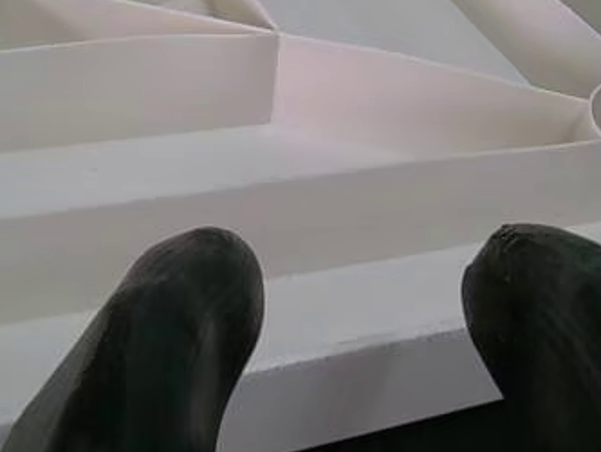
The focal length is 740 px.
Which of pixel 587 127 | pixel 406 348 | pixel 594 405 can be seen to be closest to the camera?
pixel 594 405

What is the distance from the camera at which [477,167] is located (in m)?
0.183

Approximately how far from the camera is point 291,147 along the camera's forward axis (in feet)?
0.657

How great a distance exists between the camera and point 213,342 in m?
0.079

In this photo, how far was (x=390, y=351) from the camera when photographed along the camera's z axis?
0.438 feet

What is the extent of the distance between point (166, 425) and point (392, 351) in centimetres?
7.7

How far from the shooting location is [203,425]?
72 millimetres

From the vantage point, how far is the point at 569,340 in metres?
0.071

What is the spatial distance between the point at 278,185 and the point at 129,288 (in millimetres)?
90

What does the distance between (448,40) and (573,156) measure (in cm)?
8.4

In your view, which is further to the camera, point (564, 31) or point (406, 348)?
point (564, 31)

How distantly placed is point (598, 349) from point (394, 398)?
80 millimetres

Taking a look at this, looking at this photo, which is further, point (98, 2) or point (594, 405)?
point (98, 2)

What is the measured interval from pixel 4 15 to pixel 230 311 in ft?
0.473

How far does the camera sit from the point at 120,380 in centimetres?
6.3

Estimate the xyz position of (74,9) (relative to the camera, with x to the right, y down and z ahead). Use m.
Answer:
(-0.059, -0.057, 0.194)

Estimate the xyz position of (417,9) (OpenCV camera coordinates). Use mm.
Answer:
(43, -79, 270)

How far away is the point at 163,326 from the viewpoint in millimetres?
70

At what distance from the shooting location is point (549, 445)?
3.03 inches

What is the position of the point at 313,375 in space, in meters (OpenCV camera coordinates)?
(0.002, 0.027, 0.133)

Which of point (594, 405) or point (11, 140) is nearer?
point (594, 405)

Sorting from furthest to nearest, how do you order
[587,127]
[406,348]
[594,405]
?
[587,127] > [406,348] > [594,405]

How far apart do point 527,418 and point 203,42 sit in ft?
0.439
